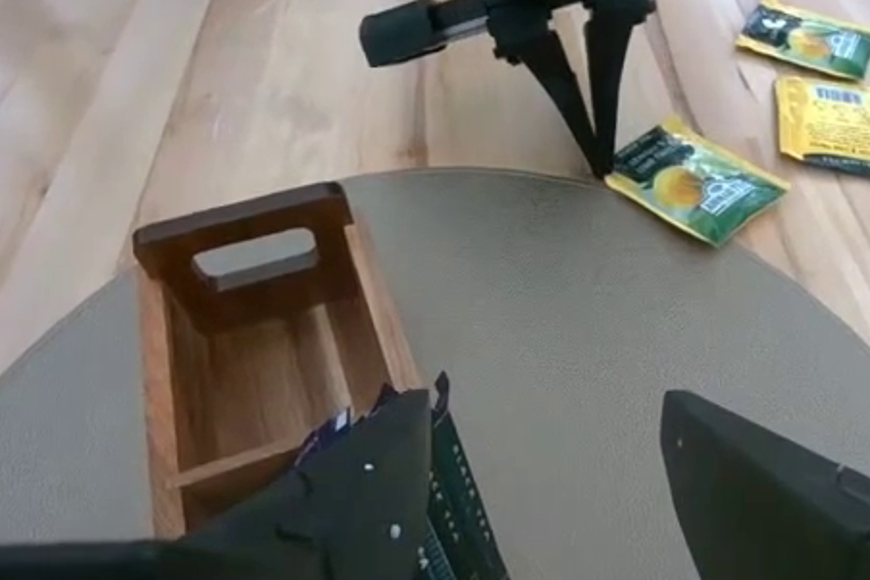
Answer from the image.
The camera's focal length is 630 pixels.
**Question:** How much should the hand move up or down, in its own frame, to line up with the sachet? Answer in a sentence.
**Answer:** In the tool frame, the up-or-down offset from the tool line to the sachet is 0.8 cm up.

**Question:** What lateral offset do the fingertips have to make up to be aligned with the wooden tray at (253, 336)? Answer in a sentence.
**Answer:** Lining my fingers up with the wooden tray takes a sideways move of 10.5 cm left.

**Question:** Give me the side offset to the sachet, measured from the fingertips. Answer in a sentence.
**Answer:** Relative to the jaws, the side-to-side position of the sachet is 8.5 cm right.

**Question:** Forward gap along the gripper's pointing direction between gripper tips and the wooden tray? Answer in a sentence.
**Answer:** The gripper's remaining advance to be level with the wooden tray is 12.8 cm.

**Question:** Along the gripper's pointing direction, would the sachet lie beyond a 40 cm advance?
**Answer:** no

